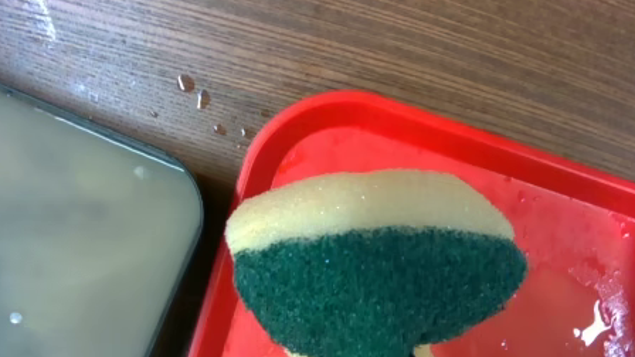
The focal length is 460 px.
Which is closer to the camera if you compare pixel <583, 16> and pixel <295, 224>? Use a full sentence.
From the camera's viewpoint, the closer of pixel <583, 16> and pixel <295, 224> is pixel <295, 224>.
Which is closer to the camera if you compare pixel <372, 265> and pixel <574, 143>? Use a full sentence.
From the camera's viewpoint, the closer of pixel <372, 265> and pixel <574, 143> is pixel <372, 265>.
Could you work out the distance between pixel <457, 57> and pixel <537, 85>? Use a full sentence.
Measured point to point, pixel <457, 57> and pixel <537, 85> are 44mm apart.
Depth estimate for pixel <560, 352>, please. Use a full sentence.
The z-distance from the camera to pixel <560, 352> is 223mm.
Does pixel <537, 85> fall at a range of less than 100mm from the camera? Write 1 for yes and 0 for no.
0
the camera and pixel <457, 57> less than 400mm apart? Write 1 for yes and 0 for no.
1
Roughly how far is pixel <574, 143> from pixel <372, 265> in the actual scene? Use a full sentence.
Going straight from pixel <574, 143> to pixel <372, 265> covers 196mm.
